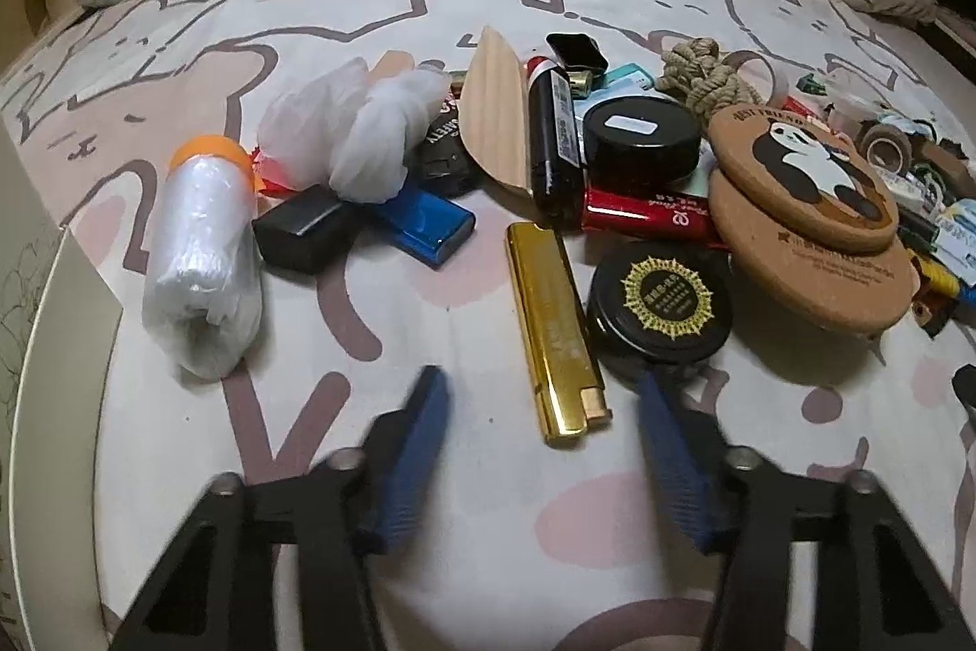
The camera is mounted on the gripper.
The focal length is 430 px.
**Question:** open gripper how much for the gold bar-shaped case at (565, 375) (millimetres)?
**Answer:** 20 millimetres

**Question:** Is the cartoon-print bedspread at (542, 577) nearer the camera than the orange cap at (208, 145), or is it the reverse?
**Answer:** The cartoon-print bedspread

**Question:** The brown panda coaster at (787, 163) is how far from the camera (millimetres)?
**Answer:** 149 millimetres

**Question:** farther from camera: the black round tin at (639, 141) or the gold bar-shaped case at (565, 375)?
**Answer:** The black round tin

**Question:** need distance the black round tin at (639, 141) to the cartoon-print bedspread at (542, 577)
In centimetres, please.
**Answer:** 14.7 centimetres

